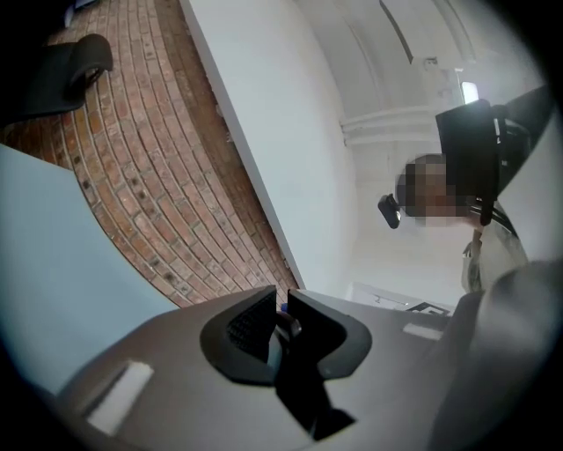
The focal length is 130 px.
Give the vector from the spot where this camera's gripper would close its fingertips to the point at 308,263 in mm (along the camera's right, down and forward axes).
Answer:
(207, 262, 908)

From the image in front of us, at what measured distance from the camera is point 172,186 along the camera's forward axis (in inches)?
17.55

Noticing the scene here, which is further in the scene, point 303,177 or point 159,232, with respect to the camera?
point 303,177

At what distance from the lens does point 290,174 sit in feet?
2.413

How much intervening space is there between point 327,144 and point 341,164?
1.208 ft

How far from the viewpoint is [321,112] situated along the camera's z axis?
0.912 m

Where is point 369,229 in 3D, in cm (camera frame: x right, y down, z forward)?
(149.8, 9.4, 202.9)

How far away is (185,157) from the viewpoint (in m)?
0.458

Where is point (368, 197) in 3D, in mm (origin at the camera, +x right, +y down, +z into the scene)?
(1295, -391, 1758)

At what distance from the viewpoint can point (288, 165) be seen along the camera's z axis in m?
0.714

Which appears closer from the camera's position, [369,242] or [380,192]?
[380,192]

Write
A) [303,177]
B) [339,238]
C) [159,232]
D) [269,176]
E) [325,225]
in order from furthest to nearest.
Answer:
[339,238] → [325,225] → [303,177] → [269,176] → [159,232]

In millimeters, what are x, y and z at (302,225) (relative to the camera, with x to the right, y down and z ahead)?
(141, 7, 883)

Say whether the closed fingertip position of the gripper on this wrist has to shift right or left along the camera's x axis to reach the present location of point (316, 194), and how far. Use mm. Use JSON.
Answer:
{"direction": "right", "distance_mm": 254}

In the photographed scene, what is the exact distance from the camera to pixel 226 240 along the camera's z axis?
66.5 cm

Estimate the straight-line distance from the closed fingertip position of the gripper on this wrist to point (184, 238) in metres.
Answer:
0.588

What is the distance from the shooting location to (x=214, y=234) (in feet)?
2.008

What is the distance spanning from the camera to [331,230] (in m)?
1.255

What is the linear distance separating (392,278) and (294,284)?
1.484 m

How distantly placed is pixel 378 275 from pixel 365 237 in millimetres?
722

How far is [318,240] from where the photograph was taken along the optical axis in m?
1.077

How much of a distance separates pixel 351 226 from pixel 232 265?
5.653 ft

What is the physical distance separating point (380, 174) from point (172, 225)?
84.01 inches

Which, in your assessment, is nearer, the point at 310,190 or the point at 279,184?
the point at 279,184

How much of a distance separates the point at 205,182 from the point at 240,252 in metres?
0.414

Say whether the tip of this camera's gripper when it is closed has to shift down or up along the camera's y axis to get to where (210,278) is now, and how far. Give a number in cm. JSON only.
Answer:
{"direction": "down", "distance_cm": 23.2}

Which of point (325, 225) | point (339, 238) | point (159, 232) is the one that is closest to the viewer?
point (159, 232)
